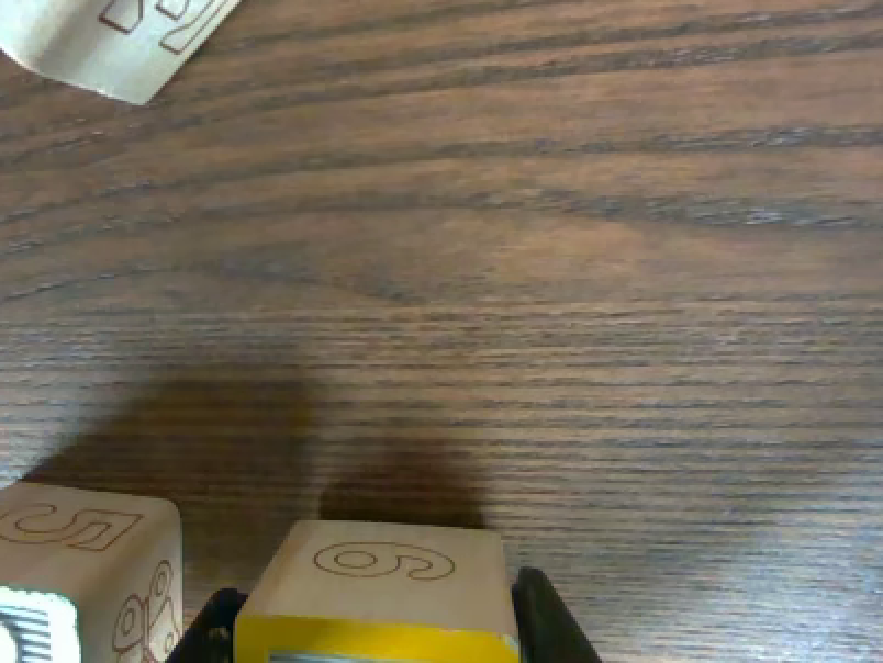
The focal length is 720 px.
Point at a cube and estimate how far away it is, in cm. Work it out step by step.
Pixel: (376, 648)
Edges: (236, 644), (517, 644)
Apparent size = 517 - 236 = 281 px
Actual size: about 3.0 cm
Depth = focal length * actual size / apparent size = 720 * 3.0 / 281 = 7.7 cm
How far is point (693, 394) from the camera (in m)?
0.098
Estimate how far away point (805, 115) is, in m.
0.089
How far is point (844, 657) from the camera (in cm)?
10.1
